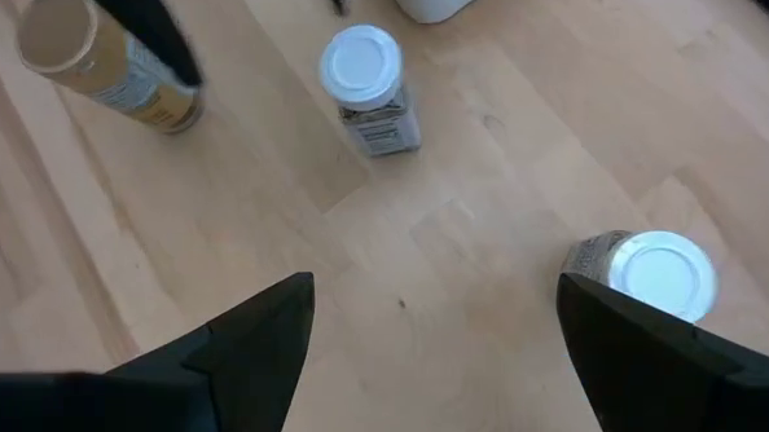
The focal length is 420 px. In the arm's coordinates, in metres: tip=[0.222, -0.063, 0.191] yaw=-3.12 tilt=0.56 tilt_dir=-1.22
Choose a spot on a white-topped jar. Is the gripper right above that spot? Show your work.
White-topped jar: pixel (361, 60)
Spot straight below the gripper: (466, 288)
Offset right in the image: about -0.048 m
Offset up in the image: about 0.120 m
Image right, in the arm's axes = (cos(yaw), sin(yaw)) = (cos(-3.12), sin(-3.12)) = (-1.000, -0.022)
Image up, in the arm's axes = (-sin(yaw), cos(yaw)) = (0.022, -1.000)
Move = offset right * image right + offset up * image up = -0.048 * (-1.000, -0.022) + 0.120 * (0.022, -1.000) = (0.051, -0.119) m
Goal = tip + move = (0.222, -0.063) + (0.051, -0.119) = (0.273, -0.182) m
Distance to move = sqrt(0.051^2 + (-0.119)^2) = 0.129 m
Lined up (within 0.02 m)? 0.129 >= 0.02, so no
